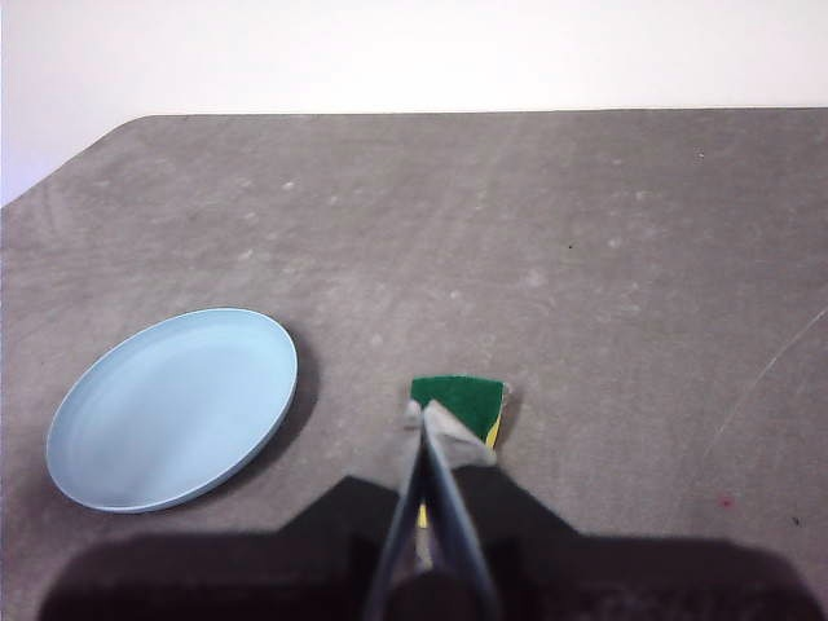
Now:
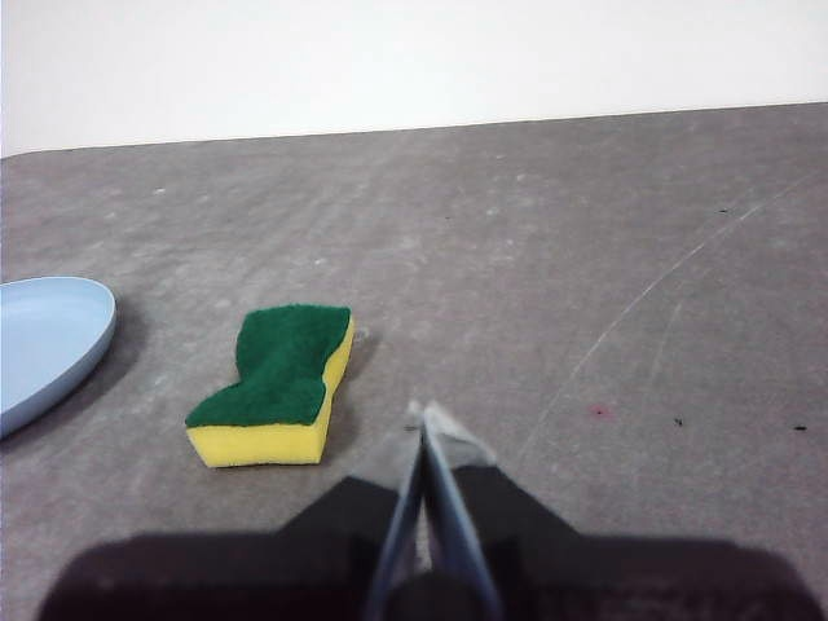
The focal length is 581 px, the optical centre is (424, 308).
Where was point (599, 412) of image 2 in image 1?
[726, 503]
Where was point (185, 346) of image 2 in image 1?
[354, 386]
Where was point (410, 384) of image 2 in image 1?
[557, 454]
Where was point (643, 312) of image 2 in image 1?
[767, 391]
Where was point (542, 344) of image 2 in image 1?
[673, 420]
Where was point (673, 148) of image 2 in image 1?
[800, 165]
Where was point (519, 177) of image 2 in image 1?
[639, 195]
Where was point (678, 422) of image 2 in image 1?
[795, 521]
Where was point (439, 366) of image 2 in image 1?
[580, 435]
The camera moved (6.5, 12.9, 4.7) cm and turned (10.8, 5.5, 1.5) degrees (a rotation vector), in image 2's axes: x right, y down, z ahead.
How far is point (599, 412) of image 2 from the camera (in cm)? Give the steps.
Match in image 1: (726, 503)
Lens distortion: small
Corrected for the turn = (726, 503) rotated by (-10.8, -5.5, -1.5) degrees = (686, 614)
Parallax in y = 614 - 412 = 202 px
Pixels from centre = 614 - 308 = 306 px
Depth = (focal length * move down - pixels from centre * move ahead) / parallax = (581 * 12.9 - 306 * 4.7) / 202 = (7494.9 - 1438.2) / 202 = 6056.7 / 202 = 30.0 cm
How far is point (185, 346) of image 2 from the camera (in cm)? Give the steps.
Match in image 1: (354, 386)
Lens distortion: small
Corrected for the turn = (354, 386) rotated by (-10.8, -5.5, -1.5) degrees = (296, 507)
Parallax in y = 507 - 346 = 161 px
Pixels from centre = 507 - 308 = 199 px
Depth = (focal length * move down - pixels from centre * move ahead) / parallax = (581 * 12.9 - 199 * 4.7) / 161 = (7494.9 - 935.3) / 161 = 6559.6 / 161 = 40.7 cm
